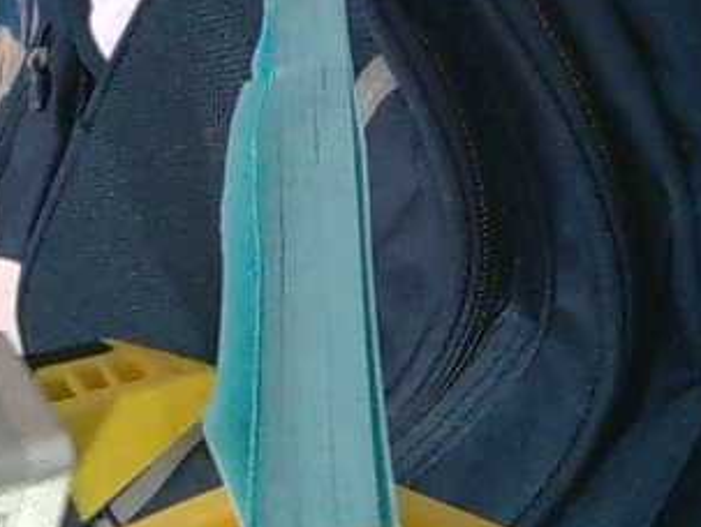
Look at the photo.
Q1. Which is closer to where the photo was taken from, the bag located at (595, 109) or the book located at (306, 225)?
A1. The book.

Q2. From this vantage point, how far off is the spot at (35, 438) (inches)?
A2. Approx. 7.1 inches.

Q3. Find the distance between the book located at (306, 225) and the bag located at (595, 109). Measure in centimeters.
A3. Approx. 15.1 centimeters.

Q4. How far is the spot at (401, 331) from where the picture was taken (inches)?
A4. Approx. 8.9 inches.

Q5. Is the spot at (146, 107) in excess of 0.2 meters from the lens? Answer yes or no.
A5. Yes.

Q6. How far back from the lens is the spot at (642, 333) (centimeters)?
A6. Approx. 20.9 centimeters.

